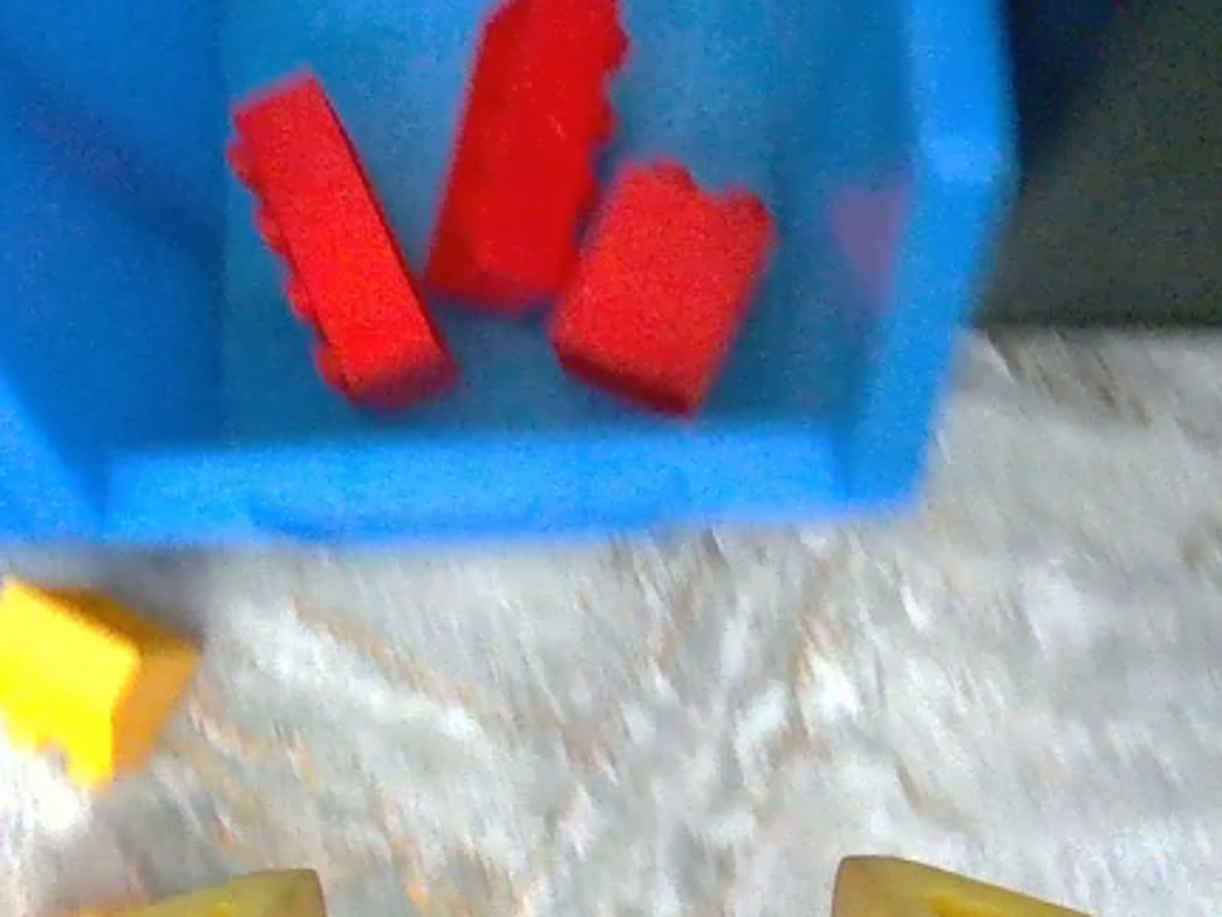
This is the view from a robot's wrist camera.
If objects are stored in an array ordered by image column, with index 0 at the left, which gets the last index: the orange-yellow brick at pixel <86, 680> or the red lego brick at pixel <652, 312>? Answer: the red lego brick
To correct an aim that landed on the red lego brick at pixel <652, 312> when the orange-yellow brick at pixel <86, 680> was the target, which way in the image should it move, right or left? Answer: left
